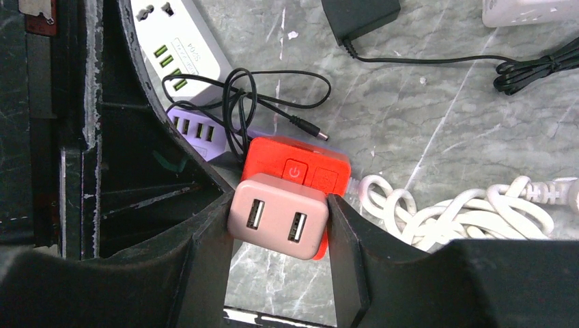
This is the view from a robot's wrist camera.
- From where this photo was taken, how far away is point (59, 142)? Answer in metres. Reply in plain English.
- 0.094 m.
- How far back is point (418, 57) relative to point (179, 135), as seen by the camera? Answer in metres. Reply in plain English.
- Looks like 0.107 m.
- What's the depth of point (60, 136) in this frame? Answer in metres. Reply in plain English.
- The depth is 0.094 m.
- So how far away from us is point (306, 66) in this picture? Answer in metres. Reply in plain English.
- 0.246 m, roughly.
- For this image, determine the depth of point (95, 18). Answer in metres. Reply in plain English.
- That's 0.081 m.
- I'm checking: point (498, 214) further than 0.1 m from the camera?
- yes
